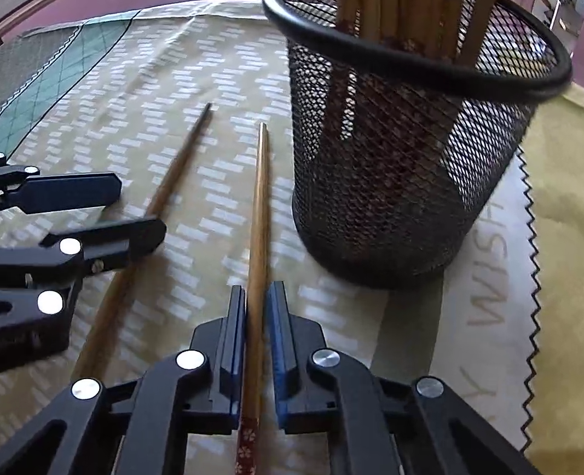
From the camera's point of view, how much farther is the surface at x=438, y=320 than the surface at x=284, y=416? 0.054 m
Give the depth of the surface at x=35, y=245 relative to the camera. 0.146 m
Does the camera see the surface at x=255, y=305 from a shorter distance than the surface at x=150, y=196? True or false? True
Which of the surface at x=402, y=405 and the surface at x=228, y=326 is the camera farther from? The surface at x=228, y=326
